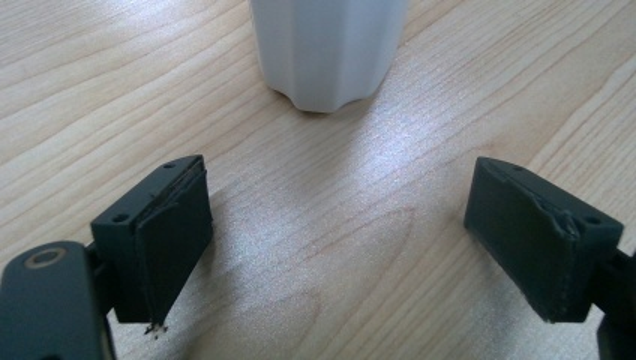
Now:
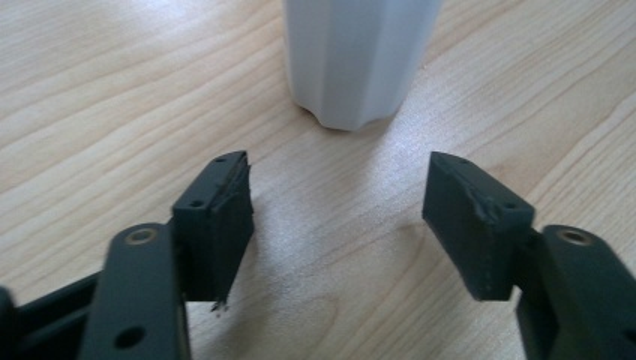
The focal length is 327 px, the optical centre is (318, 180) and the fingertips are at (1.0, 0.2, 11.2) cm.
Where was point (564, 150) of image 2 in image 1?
[557, 124]
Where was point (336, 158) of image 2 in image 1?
[314, 142]
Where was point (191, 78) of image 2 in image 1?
[155, 65]
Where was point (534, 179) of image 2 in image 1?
[527, 155]
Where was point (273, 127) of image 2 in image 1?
[245, 113]
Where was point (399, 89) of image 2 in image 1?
[376, 72]
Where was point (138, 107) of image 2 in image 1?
[97, 98]
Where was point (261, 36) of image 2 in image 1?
[231, 19]
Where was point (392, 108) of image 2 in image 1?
[371, 89]
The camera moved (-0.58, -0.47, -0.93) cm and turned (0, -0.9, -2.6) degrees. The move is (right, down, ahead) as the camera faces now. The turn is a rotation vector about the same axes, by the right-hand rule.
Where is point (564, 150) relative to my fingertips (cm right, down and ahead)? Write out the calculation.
In image 1: (557, 124)
Lens distortion: small
Corrected for the turn = (557, 124) rotated by (0, 0.9, 2.6) degrees = (567, 134)
Parallax in y = 134 - 150 = -16 px
Pixels from centre = 134 - 180 = -46 px
Depth = (focal length × move down - pixels from centre × move ahead) / parallax = (327 × (-0.47) - (-46) × (-0.93)) / (-16) = (-153.69 - 42.78) / (-16) = -196.47 / (-16) = 12.3 cm
Right of the camera = (x - centre x) × depth / focal length = (564 - 318) × 12.3 / 327 = 9.3 cm
Down from the camera = (y - centre y) × depth / focal length = (150 - 180) × 12.3 / 327 = -1.1 cm
Offset = (right, down, depth) - fingertips = (9.3, -1.1, 12.3) - (1.0, 0.2, 11.2) = (8.3, -1.3, 1.1) cm
Would closing now pinch that exact spot? no
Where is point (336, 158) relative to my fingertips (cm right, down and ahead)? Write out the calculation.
In image 1: (314, 142)
Lens distortion: small
Corrected for the turn = (314, 142) rotated by (0, 0.9, 2.6) degrees = (321, 142)
Parallax in y = 142 - 158 = -16 px
Pixels from centre = 142 - 180 = -38 px
Depth = (focal length × move down - pixels from centre × move ahead) / parallax = (327 × (-0.47) - (-38) × (-0.93)) / (-16) = (-153.69 - 35.34) / (-16) = -189.03 / (-16) = 11.8 cm
Right of the camera = (x - centre x) × depth / focal length = (336 - 318) × 11.8 / 327 = 0.6 cm
Down from the camera = (y - centre y) × depth / focal length = (158 - 180) × 11.8 / 327 = -0.8 cm
Offset = (right, down, depth) - fingertips = (0.6, -0.8, 11.8) - (1.0, 0.2, 11.2) = (-0.4, -1.0, 0.6) cm
Would closing now pinch that exact spot? maybe
